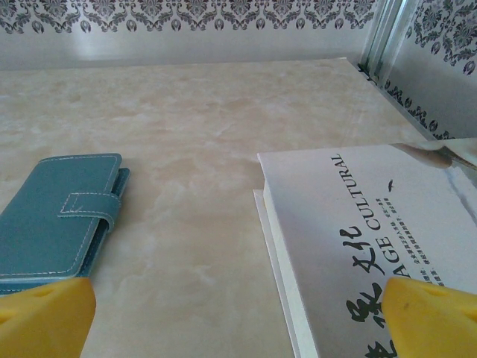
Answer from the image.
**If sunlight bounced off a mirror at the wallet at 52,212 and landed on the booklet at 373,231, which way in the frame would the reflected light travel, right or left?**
Right.

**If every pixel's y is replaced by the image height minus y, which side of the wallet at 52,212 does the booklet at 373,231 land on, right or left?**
Right.

